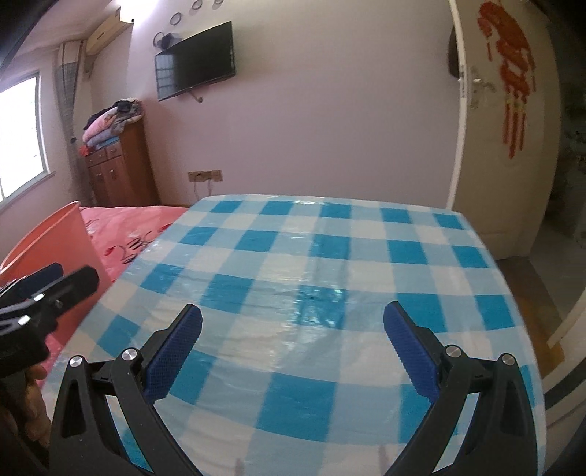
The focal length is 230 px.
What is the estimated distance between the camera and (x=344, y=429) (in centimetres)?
12.6

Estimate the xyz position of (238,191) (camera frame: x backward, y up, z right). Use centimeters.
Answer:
(-166.8, 39.4, -43.6)

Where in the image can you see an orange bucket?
[51, 242]

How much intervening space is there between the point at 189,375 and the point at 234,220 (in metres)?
0.29

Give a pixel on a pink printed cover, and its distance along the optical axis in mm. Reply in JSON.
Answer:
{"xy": [125, 227], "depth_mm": 652}

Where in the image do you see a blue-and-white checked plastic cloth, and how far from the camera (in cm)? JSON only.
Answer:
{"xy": [322, 278], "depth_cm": 27.1}

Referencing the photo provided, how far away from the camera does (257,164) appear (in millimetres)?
1501

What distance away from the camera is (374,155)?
4.109 ft

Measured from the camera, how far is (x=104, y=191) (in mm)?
1702

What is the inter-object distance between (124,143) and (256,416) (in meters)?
2.12

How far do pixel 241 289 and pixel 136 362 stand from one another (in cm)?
20.7

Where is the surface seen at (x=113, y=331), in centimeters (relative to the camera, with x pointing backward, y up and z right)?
(-19.9, -11.3, -23.0)

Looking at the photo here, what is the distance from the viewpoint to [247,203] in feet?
1.52

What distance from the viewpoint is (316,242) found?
33.3 cm

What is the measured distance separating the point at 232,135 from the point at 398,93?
1.13 m

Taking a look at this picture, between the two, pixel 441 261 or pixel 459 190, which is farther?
pixel 459 190

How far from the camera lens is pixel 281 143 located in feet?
4.50

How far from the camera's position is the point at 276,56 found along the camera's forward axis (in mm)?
1029

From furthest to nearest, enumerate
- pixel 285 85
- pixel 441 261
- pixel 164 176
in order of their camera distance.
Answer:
pixel 164 176 → pixel 285 85 → pixel 441 261

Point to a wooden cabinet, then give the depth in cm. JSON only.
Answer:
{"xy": [117, 172], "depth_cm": 150.9}

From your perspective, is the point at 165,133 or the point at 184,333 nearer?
the point at 184,333
